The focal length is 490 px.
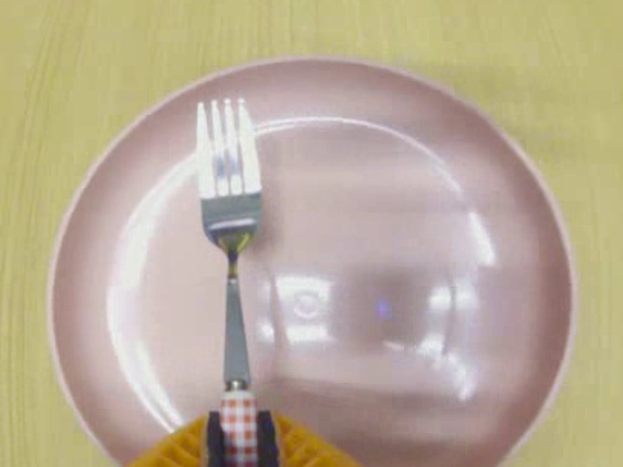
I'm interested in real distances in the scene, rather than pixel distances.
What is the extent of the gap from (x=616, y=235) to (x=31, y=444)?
0.294 m

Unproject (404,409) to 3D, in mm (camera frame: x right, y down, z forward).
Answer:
(37, 78, 177)

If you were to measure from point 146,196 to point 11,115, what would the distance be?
4.55 inches

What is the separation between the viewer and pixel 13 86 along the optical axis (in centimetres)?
23.1

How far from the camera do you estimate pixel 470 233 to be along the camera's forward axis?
0.188 metres

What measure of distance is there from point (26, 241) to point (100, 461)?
0.127 meters

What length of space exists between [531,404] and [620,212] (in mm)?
104

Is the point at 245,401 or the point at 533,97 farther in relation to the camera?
the point at 533,97

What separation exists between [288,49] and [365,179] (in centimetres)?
8.5

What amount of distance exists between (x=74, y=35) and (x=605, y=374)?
33.1 cm

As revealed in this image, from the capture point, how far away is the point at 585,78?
0.669 ft

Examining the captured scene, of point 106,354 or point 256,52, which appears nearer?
point 106,354

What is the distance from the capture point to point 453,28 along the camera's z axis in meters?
0.215

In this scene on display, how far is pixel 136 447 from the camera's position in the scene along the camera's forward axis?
16.6 cm

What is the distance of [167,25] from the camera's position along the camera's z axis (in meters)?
0.229

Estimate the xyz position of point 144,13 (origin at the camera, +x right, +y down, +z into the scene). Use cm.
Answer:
(-8.8, -13.7, 23.2)

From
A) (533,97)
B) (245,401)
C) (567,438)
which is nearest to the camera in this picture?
(245,401)

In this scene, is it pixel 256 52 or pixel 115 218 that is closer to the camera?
pixel 115 218

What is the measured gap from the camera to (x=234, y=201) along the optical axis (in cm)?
18.5

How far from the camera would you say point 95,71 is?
0.227m

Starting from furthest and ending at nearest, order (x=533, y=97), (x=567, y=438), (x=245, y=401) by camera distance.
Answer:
(x=533, y=97), (x=567, y=438), (x=245, y=401)

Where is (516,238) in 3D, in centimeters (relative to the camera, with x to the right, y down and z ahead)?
(8.0, 0.3, 18.0)

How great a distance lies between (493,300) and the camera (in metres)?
0.182
